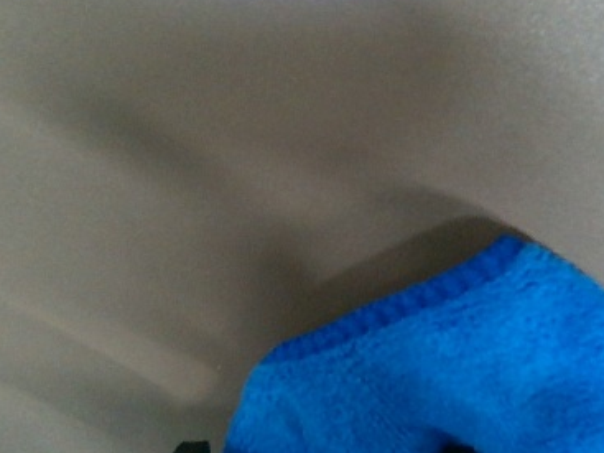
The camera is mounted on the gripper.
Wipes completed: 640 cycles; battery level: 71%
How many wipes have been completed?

640 wipe cycles have been completed.

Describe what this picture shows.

A bright blue cloth lies at the lower right on a plain greyish surface with soft shadows across it.

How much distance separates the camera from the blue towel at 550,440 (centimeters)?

Looking through the camera, the blue towel at 550,440 is about 13.8 cm away.

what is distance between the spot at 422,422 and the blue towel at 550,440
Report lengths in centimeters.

A string stretched from the spot at 422,422 to the blue towel at 550,440 would measure 3.0 cm.

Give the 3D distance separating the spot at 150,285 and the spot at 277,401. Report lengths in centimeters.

The actual distance between the spot at 150,285 and the spot at 277,401 is close to 3.9 cm.

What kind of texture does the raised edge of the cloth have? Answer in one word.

Ribbed

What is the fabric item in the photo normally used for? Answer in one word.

Wiping

